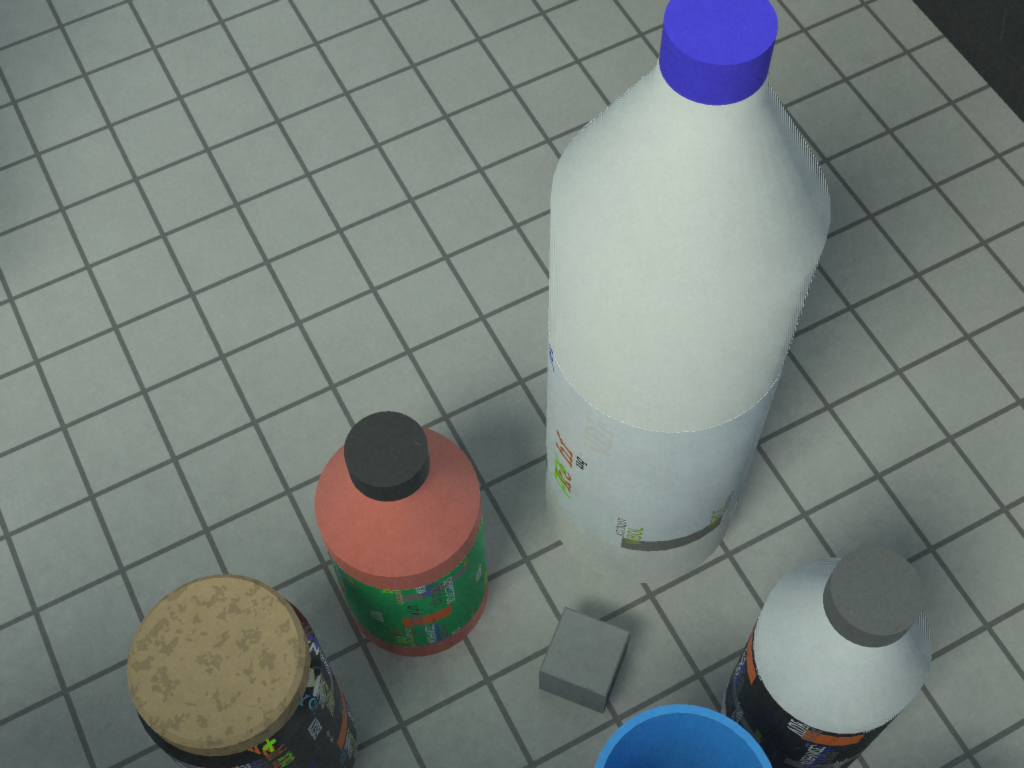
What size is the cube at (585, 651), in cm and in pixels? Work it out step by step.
Real span ≈ 3.7 cm
Edges: (568, 699), (598, 620)
Span in the image = √((598 − 568)² + (699 − 620)²) = 85 px
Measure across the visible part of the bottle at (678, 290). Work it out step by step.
Real span ≈ 8.4 cm
Edges: (549, 288), (807, 293)
Span in the image = √((807 − 549)² + (293 − 288)²) = 258 px
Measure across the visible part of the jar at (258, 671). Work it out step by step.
Real span ≈ 7.2 cm
Edges: (127, 671), (331, 671)
Span in the image = 331 − 127 = 204 px
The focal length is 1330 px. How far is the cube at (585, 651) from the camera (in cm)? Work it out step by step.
Depth = focal length × real span / span in the image = 1330 × 3.7 / 85 = 57.9 cm
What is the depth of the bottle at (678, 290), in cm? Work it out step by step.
Depth = focal length × real span / span in the image = 1330 × 8.4 / 258 = 43.3 cm
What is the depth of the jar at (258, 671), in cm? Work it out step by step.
Depth = focal length × real span / span in the image = 1330 × 7.2 / 204 = 46.9 cm
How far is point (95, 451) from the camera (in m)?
0.639
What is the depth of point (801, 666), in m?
0.457
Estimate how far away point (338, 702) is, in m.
0.512
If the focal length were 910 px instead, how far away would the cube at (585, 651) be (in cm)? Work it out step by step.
Depth = focal length × real span / span in the image = 910 × 3.7 / 85 = 39.6 cm
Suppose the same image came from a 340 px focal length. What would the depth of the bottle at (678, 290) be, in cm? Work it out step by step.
Depth = focal length × real span / span in the image = 340 × 8.4 / 258 = 11.1 cm
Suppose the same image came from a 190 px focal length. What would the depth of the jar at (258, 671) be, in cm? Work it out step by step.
Depth = focal length × real span / span in the image = 190 × 7.2 / 204 = 6.7 cm
